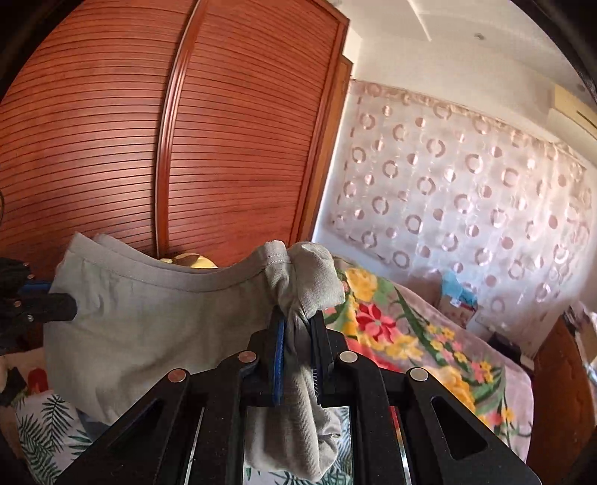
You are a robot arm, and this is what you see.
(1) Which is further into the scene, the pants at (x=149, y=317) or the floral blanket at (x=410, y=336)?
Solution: The floral blanket.
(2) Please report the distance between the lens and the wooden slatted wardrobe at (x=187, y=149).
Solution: ~690 millimetres.
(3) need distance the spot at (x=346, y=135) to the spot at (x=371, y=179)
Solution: ~504 millimetres.
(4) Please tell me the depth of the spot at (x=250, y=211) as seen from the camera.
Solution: ~1052 millimetres.
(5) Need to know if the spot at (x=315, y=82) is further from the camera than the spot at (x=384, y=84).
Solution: No.
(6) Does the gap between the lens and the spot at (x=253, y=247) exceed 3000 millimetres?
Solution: No.
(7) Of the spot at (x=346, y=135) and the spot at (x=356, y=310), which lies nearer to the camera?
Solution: The spot at (x=356, y=310).
